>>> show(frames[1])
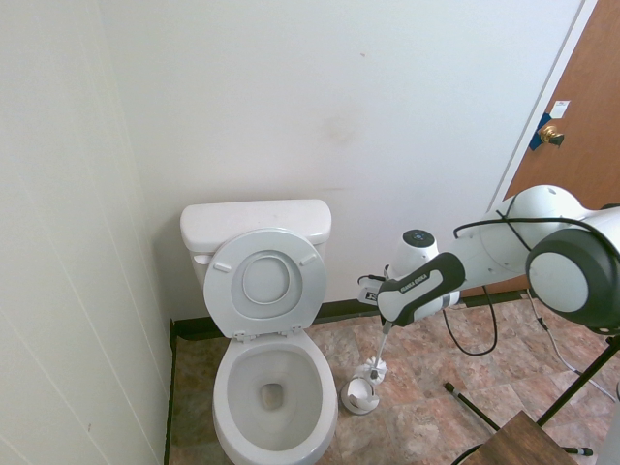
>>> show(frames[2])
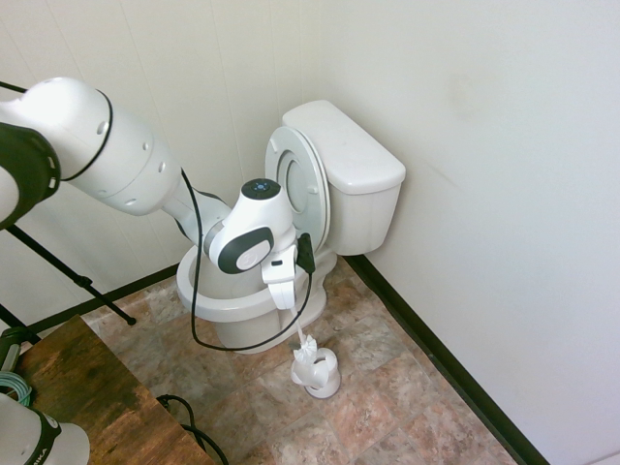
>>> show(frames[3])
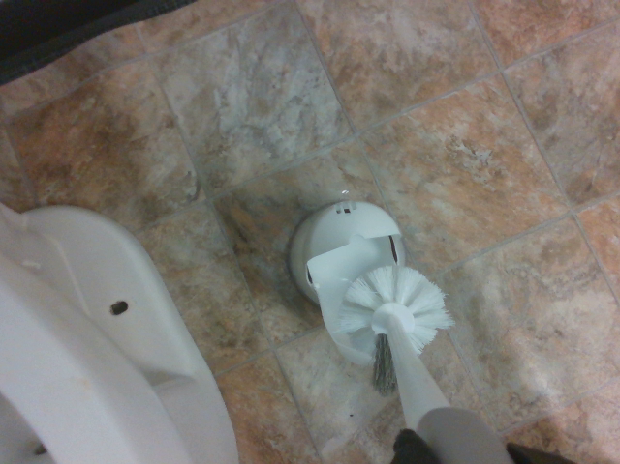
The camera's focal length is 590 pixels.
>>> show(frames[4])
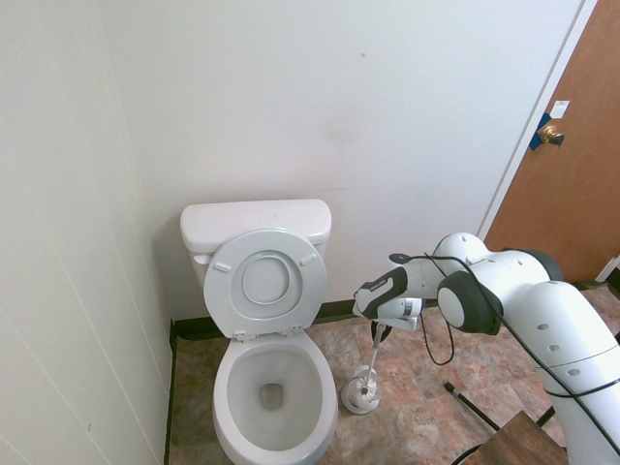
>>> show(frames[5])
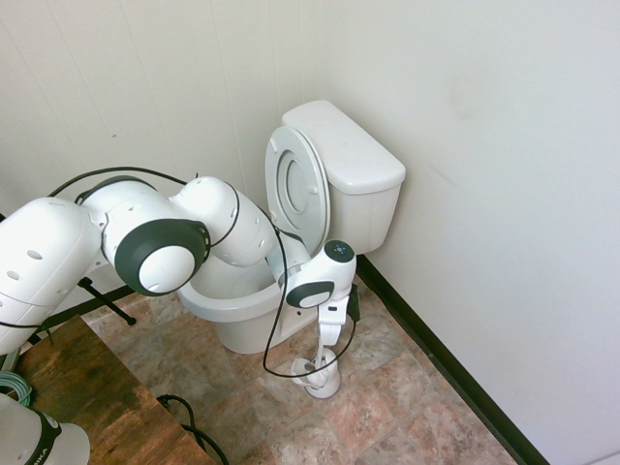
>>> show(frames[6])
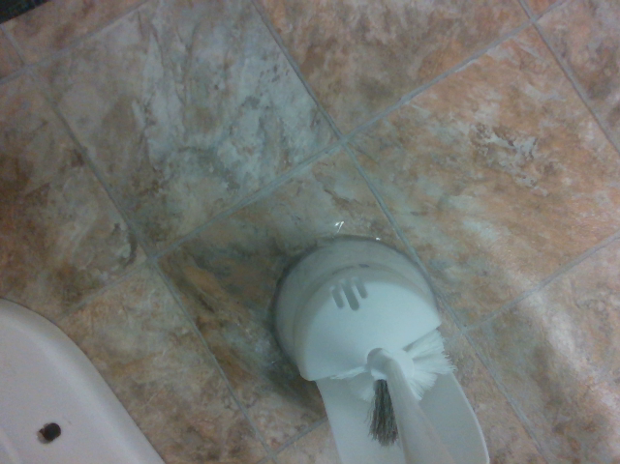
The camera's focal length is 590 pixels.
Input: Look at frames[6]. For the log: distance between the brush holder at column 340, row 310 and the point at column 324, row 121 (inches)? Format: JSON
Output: {"answer_in": 8.4}
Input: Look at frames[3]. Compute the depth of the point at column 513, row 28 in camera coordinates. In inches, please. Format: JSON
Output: {"answer_in": 28.7}
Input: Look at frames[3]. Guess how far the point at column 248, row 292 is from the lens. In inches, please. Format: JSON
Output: {"answer_in": 27.5}
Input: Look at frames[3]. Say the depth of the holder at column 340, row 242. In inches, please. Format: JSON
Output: {"answer_in": 20.7}
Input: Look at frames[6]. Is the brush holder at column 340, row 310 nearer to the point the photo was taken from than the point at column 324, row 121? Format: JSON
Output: {"answer": true}
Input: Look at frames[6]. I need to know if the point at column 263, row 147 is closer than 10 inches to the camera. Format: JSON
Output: {"answer": false}
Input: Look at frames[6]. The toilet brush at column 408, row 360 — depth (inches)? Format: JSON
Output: {"answer_in": 12.9}
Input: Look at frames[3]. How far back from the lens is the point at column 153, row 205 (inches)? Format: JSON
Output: {"answer_in": 28.1}
